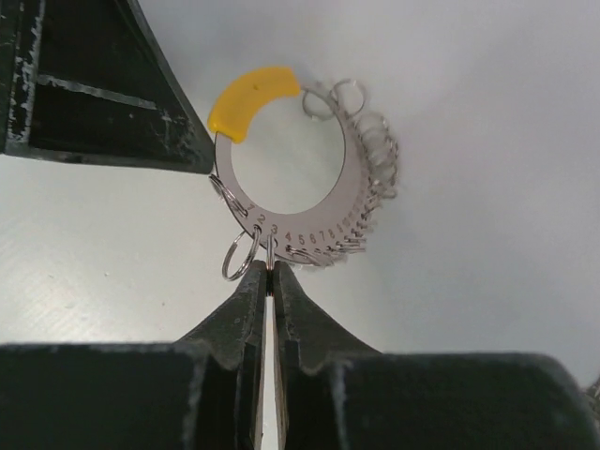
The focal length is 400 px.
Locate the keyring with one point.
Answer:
(253, 97)

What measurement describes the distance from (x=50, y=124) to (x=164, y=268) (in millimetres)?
122

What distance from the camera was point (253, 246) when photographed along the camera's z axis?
230 millimetres

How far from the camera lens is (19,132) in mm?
110

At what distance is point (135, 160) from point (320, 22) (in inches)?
6.38

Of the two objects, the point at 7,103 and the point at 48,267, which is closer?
the point at 7,103

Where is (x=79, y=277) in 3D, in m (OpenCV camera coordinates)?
(-0.128, 0.031, 0.224)

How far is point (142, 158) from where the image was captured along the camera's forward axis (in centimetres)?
14.9

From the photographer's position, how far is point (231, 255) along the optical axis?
0.768ft

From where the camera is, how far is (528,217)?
259 mm

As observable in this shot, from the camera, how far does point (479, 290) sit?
0.252 metres

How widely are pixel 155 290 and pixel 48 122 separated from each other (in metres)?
0.128

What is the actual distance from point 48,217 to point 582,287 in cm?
32.7

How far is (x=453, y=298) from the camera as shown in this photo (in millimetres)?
250

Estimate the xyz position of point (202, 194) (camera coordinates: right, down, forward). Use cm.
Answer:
(-5.8, -1.8, 23.5)

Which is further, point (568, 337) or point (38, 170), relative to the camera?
point (568, 337)

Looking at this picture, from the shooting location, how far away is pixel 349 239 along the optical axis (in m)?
0.243

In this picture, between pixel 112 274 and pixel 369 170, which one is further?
pixel 369 170
